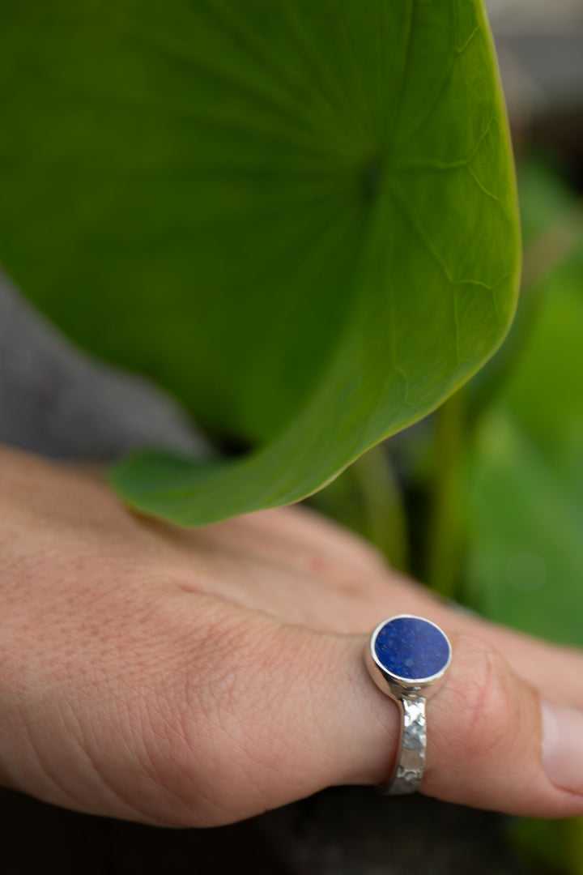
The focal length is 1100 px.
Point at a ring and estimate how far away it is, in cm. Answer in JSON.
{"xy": [405, 681], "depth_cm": 14.4}
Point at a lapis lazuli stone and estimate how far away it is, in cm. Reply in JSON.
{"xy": [411, 647], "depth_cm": 14.8}
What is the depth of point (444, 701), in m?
0.147
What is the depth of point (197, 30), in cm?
17.3
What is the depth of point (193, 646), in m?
0.150
